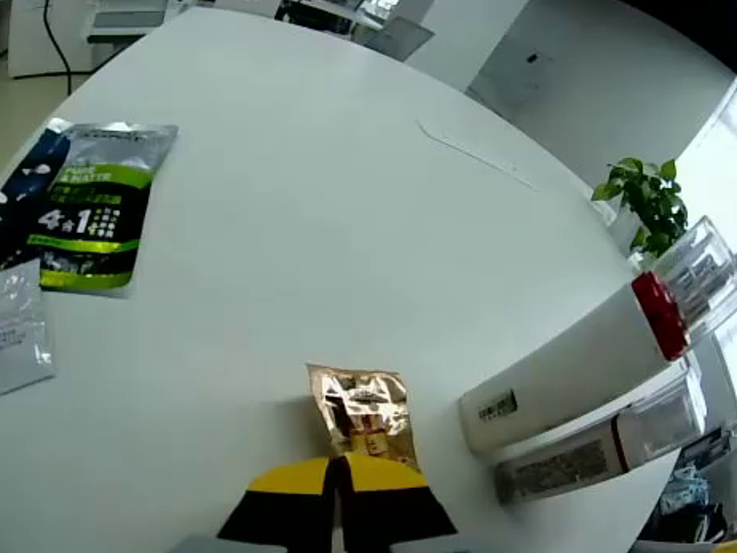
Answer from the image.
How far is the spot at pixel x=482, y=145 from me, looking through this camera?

602 mm

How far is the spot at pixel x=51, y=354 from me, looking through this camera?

94 mm

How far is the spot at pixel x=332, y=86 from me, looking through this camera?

435 mm

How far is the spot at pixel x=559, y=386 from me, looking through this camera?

127 mm

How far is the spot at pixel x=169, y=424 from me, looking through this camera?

108 mm

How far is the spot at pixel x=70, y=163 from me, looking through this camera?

150 mm

